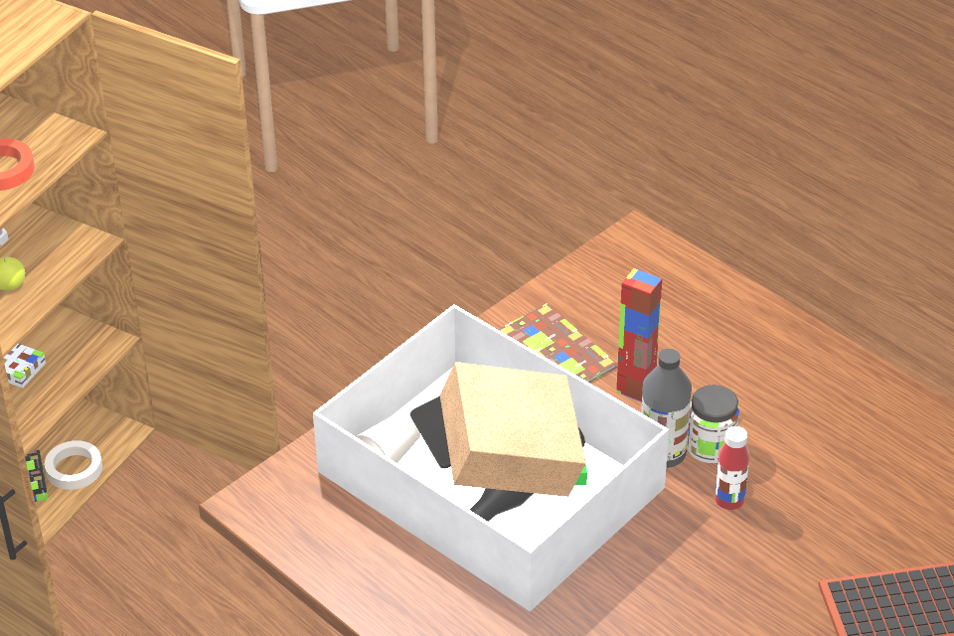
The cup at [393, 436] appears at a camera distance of 3.06 metres.
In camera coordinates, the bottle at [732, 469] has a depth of 2.99 metres.
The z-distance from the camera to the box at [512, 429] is 2.93 metres.
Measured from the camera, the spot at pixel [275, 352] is 4.47 metres away.
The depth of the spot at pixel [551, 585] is 2.92 metres.
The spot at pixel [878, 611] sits 2.88 metres from the camera.
